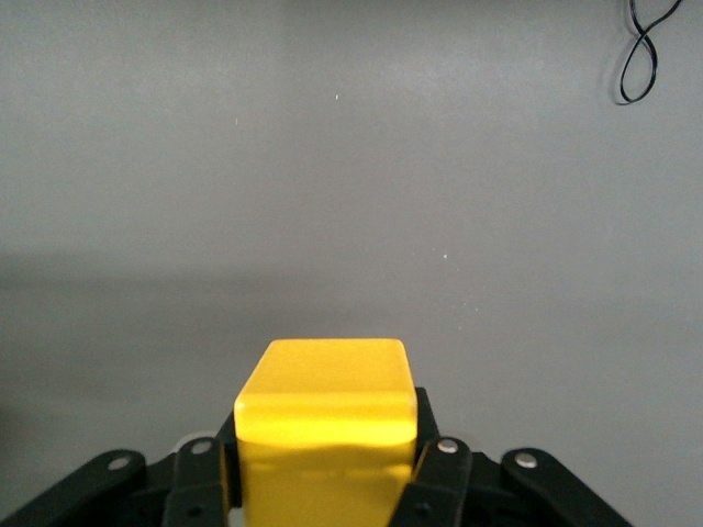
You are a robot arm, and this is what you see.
Depth check: which is nearer the camera, point (423, 40) or point (53, 405)? Answer in a sentence.
From the camera's viewpoint, the closer of point (423, 40) and point (53, 405) is point (423, 40).

Depth check: which is nearer the camera, point (659, 161) or point (625, 425)? Answer in a sentence.
From the camera's viewpoint, the closer of point (659, 161) and point (625, 425) is point (659, 161).

How far apart are point (625, 425) and point (623, 76) in real space, point to point? Tell me briefly.
The Euclidean distance from point (625, 425) to point (623, 76) measures 47.4 centimeters.

Estimate the real-world distance between point (427, 150) and point (423, 40). Answer in a sentence.
Measured in 3D, the distance from point (427, 150) to point (423, 40) is 12.2 centimeters.

Where along the depth axis is point (326, 235), counting from the camera? Tell me briefly.
From the lens, point (326, 235) is about 53.8 centimeters away.

Give me the depth of point (427, 150). Answer in a sentence.
The estimated depth of point (427, 150) from the camera is 51.0 centimeters.

What's the distance to point (623, 76) from the camera position? Tell me briefly.
The photo places point (623, 76) at a depth of 48.7 centimeters.

